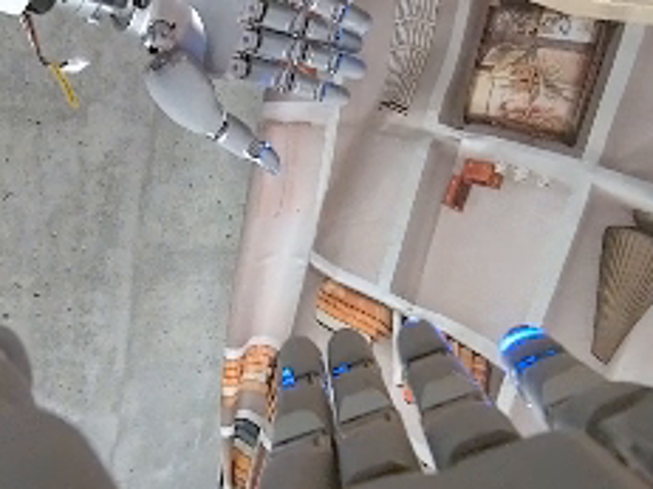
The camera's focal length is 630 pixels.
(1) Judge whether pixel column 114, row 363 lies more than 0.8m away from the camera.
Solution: yes
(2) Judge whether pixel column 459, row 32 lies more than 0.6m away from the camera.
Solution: yes
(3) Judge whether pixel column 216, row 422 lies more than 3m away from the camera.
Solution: no
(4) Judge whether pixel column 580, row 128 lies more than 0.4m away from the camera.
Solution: yes
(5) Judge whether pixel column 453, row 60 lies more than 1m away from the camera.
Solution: no
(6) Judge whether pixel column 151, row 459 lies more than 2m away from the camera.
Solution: no
